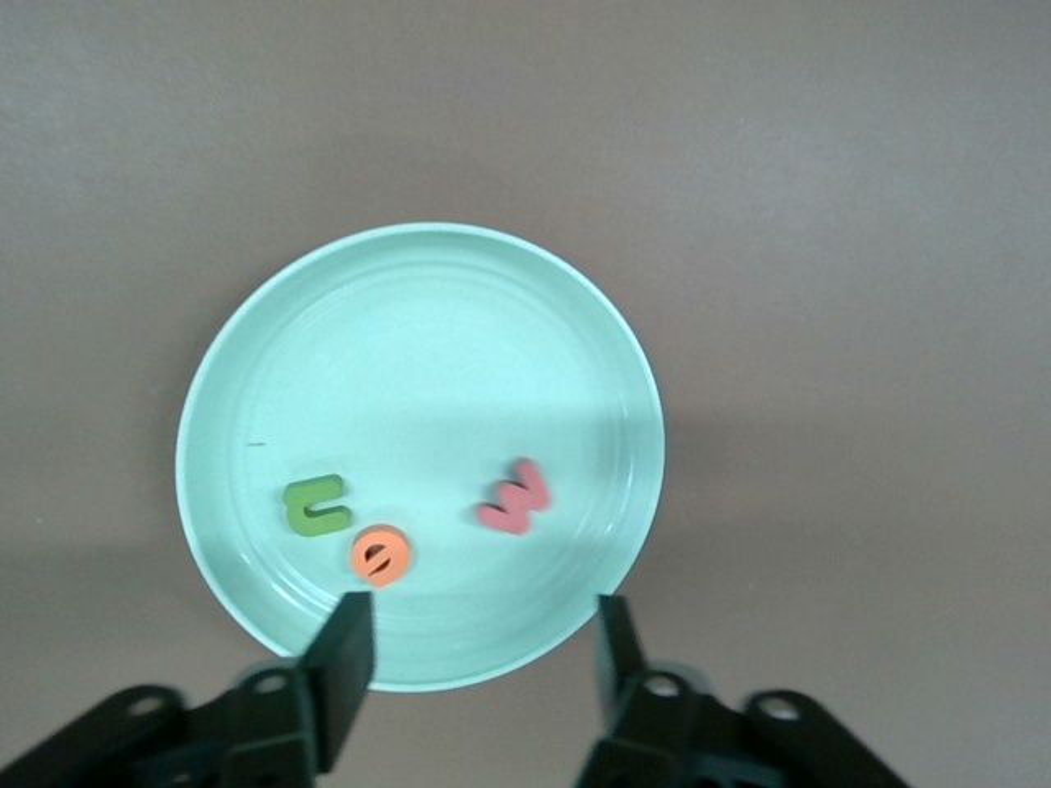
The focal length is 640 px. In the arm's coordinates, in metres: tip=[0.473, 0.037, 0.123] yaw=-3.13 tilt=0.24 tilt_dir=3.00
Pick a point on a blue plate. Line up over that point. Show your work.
Blue plate: pixel (417, 357)
Where the gripper would land: (437, 490)
Offset right in the image ≈ -0.006 m
Offset up in the image ≈ 0.060 m
Image right, in the arm's axes = (cos(yaw), sin(yaw)) = (cos(-3.13), sin(-3.13)) = (-1.000, -0.012)
Image up, in the arm's axes = (-sin(yaw), cos(yaw)) = (0.012, -1.000)
Move = offset right * image right + offset up * image up = -0.006 * (-1.000, -0.012) + 0.060 * (0.012, -1.000) = (0.007, -0.060) m
New position = tip + move = (0.473, 0.037) + (0.007, -0.060) = (0.480, -0.023) m
Length of the move = sqrt(0.007^2 + (-0.060)^2) = 0.060 m
Lined up before the move (within 0.02 m)? 0.060 >= 0.02, so no
